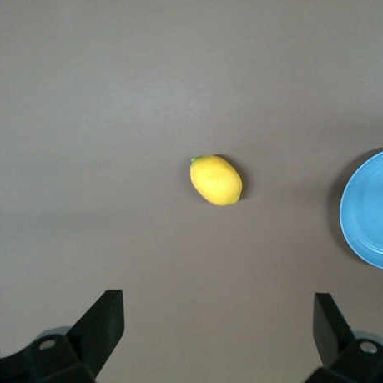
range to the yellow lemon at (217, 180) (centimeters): 46.2
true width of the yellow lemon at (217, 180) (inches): 3.0
